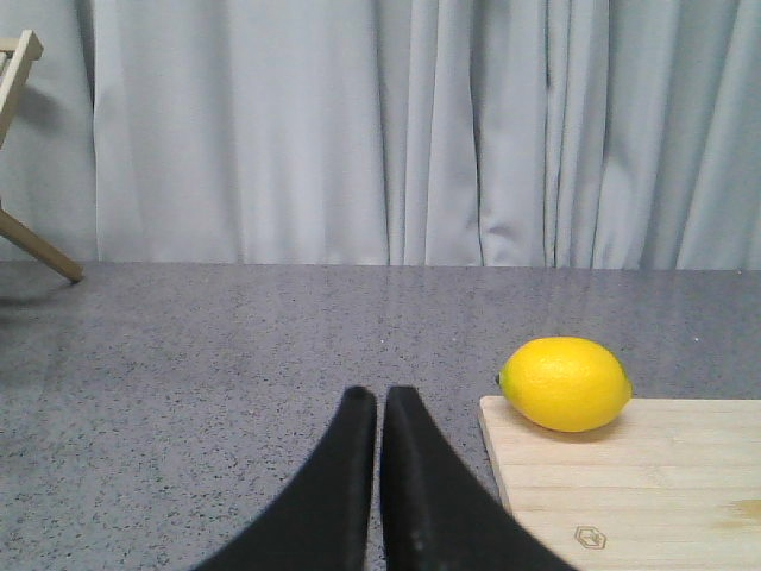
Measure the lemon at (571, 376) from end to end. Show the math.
Actual size ≈ 7.2 cm
Edge pixels: (536, 424), (596, 343)
Size in the image = sqrt((596 - 536)^2 + (424 - 343)^2) = 101 px
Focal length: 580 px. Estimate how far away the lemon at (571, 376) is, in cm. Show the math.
Distance from the camera = focal length * actual size / size in the image = 580 * 7.2 / 101 = 41.3 cm
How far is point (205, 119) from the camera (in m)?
0.69
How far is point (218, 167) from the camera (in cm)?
72.1
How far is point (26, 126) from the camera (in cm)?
68.6
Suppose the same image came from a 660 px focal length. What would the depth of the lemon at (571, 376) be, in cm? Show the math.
Distance from the camera = focal length * actual size / size in the image = 660 * 7.2 / 101 = 47.0 cm
